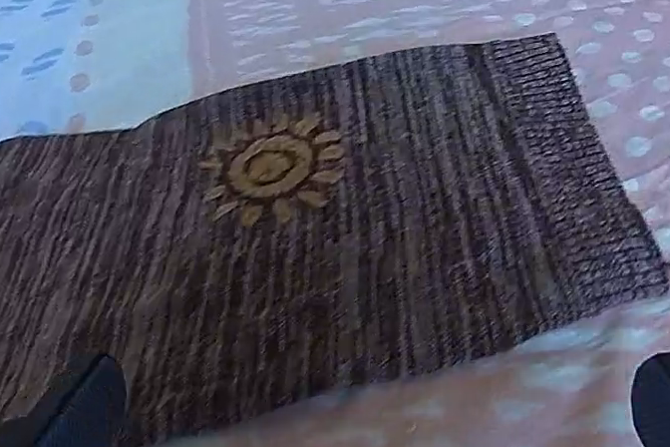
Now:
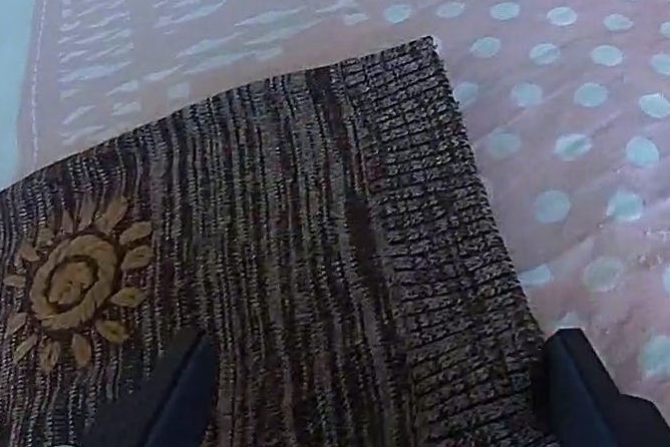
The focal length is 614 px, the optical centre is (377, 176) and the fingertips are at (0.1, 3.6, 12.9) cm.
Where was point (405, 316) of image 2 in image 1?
[547, 195]
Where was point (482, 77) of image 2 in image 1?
[588, 66]
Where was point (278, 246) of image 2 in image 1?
[450, 151]
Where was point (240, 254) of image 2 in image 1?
[419, 155]
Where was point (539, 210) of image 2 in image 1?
[630, 147]
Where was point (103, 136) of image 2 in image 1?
[289, 71]
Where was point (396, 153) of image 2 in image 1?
[533, 103]
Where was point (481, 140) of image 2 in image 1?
[589, 103]
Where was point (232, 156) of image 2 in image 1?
[406, 94]
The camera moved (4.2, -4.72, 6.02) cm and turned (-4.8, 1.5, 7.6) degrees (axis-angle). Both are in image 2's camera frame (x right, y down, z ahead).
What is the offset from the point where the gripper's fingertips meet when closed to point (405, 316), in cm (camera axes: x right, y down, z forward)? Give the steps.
In image 1: (547, 195)
Lens distortion: small
Without the rotation = (547, 195) rotated by (4.8, -1.5, -7.6) degrees = (528, 122)
Parallax in y = 122 - 316 = -194 px
Pixels from centre = 122 - 176 = -54 px
Depth = (focal length × move down - pixels from centre × move ahead) / parallax = (614 × (-4.72) - (-54) × 6.02) / (-194) = (-2898.08 - (-325.08)) / (-194) = -2573 / (-194) = 13.3 cm
Right of the camera = (x - centre x) × depth / focal length = (405 - 377) × 13.3 / 614 = 0.6 cm
Down from the camera = (y - centre y) × depth / focal length = (316 - 176) × 13.3 / 614 = 3.0 cm
Offset = (right, down, depth) - fingertips = (0.6, 3.0, 13.3) - (0.1, 3.6, 12.9) = (0.5, -0.6, 0.4) cm
Between the fingers? maybe
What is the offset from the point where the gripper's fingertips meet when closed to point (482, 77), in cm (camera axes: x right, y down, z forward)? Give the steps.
In image 1: (588, 66)
Lens distortion: too large to triangulate
Estimated depth ≈ 17.8 cm
Right of the camera = (x - centre x) × depth / focal length = (482 - 377) × 17.8 / 614 = 3.0 cm
Down from the camera = (y - centre y) × depth / focal length = (77 - 176) × 17.8 / 614 = -2.9 cm
Offset = (right, down, depth) - fingertips = (3.0, -2.9, 17.8) - (0.1, 3.6, 12.9) = (2.9, -6.5, 4.9) cm
Between the fingers? no
